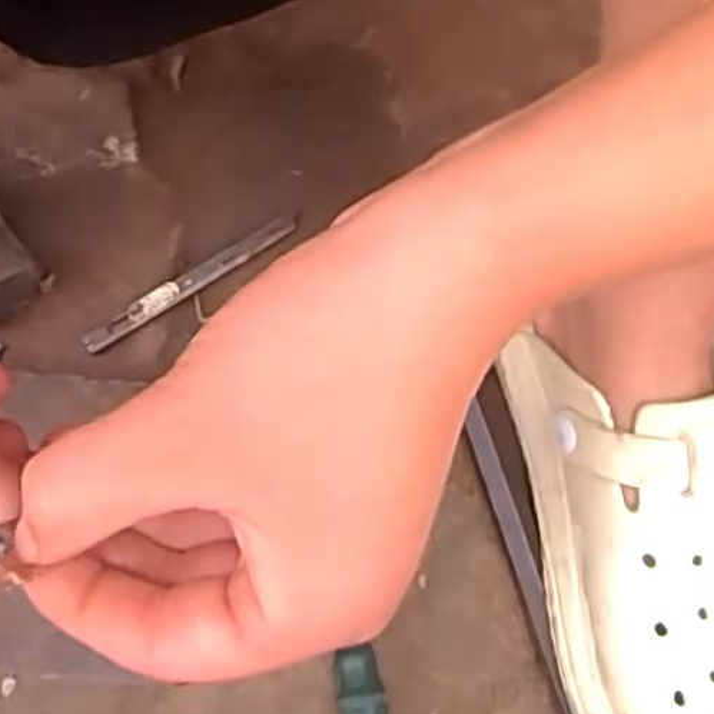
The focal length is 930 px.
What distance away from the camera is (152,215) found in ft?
1.609

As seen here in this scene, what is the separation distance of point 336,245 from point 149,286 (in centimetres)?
31.2

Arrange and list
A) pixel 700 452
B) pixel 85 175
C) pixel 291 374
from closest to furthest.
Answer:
1. pixel 291 374
2. pixel 700 452
3. pixel 85 175

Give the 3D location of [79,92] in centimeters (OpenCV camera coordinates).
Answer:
(-15.6, -14.9, 51.4)

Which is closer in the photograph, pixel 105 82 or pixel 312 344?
pixel 312 344

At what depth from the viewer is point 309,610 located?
185 millimetres

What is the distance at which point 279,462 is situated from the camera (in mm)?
179

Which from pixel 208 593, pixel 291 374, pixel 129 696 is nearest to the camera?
pixel 291 374

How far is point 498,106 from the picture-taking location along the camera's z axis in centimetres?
52.7

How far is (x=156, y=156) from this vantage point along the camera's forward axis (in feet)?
1.656

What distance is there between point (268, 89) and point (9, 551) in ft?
1.228

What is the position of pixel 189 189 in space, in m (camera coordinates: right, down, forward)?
(-0.091, -0.091, 0.498)

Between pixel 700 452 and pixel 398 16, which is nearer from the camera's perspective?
pixel 700 452

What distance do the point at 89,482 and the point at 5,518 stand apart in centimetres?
3.5

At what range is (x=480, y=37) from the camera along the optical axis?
1.772ft

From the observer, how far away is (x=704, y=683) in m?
0.359

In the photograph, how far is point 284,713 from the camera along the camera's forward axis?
0.415m

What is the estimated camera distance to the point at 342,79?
52.4cm

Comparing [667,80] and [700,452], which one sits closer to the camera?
[667,80]

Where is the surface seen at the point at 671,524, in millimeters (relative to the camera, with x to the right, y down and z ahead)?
(123, 65, 367)

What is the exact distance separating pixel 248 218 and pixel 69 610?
0.311 metres

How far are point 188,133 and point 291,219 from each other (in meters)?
0.082

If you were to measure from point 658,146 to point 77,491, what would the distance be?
0.132 m
